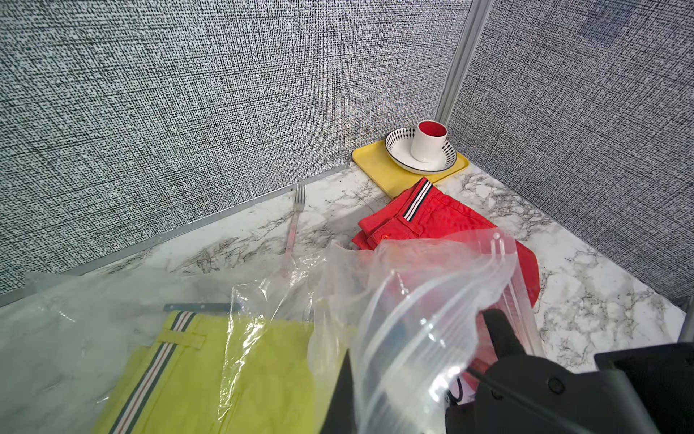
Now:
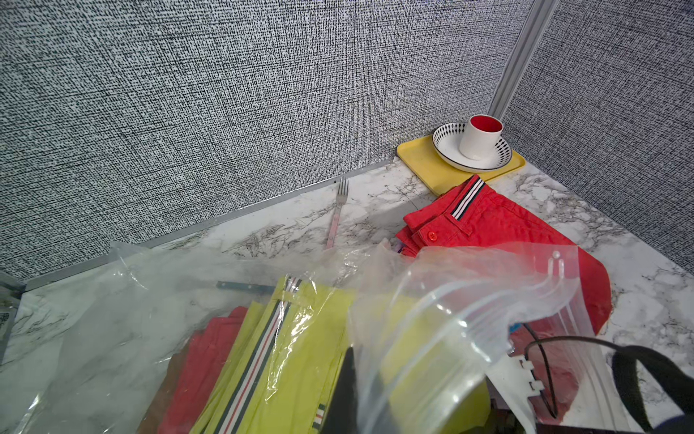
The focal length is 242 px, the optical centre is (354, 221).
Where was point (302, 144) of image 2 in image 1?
[253, 153]
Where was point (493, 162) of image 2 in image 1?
[441, 164]
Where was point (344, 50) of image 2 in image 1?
[291, 59]
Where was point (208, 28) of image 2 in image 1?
[136, 33]
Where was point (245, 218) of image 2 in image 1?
[195, 233]
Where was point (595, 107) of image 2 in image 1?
[522, 113]
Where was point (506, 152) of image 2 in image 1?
[452, 154]
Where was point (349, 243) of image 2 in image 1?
[308, 251]
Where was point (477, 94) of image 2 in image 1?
[424, 101]
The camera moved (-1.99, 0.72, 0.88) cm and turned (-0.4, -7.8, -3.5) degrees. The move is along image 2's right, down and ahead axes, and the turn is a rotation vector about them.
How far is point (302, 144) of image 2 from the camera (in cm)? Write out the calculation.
In image 1: (253, 153)
Lens distortion: small
With the camera's turn undone = (253, 153) rotated by (0.4, 7.8, 3.5) degrees = (294, 149)
Shift in x = 294 - 302 = -8 px, too small to triangulate
Estimated depth ~ 53.6 cm
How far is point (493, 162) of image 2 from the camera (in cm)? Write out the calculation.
In image 1: (441, 164)
Lens distortion: small
With the camera's turn undone = (441, 164) rotated by (0.4, 7.8, 3.5) degrees = (484, 165)
Shift in x = 484 - 493 = -9 px, too small to triangulate
Estimated depth ~ 62.9 cm
